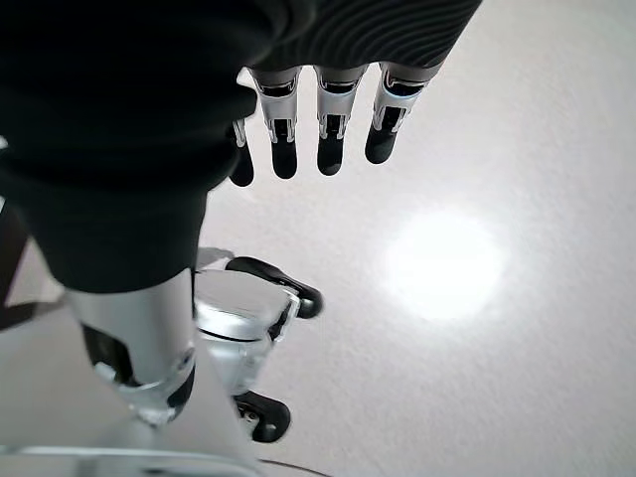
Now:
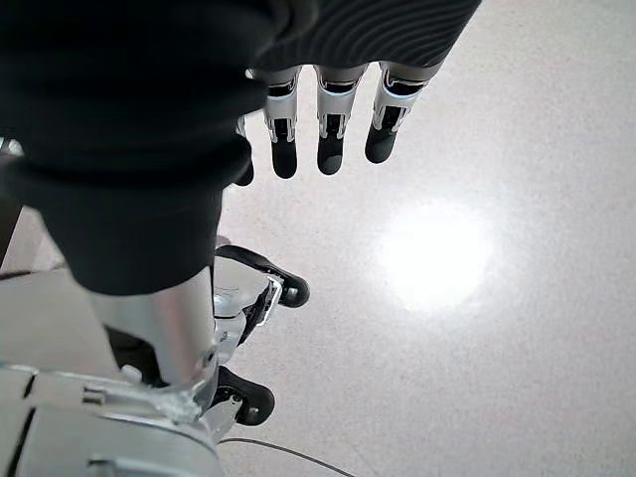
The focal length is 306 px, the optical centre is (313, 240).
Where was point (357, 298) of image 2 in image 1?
[373, 308]
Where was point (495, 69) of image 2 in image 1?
[502, 73]
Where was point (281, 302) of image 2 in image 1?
[298, 315]
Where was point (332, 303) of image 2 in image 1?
[347, 313]
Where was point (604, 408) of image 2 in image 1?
[634, 415]
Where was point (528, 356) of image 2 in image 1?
[552, 362]
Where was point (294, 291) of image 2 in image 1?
[310, 303]
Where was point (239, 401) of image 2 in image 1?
[256, 419]
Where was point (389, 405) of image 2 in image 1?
[410, 418]
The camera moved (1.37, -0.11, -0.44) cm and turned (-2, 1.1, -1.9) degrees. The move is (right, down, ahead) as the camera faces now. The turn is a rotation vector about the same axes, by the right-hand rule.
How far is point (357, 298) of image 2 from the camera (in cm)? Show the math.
Same point in image 1: (373, 308)
Lens distortion: small
With the camera's turn undone = (373, 308) rotated by (2, -1.1, 1.9) degrees = (364, 298)
Disparity in x = 364 - 357 = 7 px, too small to triangulate
Depth ~ 61.2 cm
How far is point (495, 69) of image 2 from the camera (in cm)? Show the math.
Same point in image 1: (502, 73)
Lens distortion: small
With the camera's turn undone = (502, 73) rotated by (2, -1.1, 1.9) degrees = (503, 67)
Disparity in x = 503 - 495 = 8 px, too small to triangulate
Depth ~ 62.6 cm
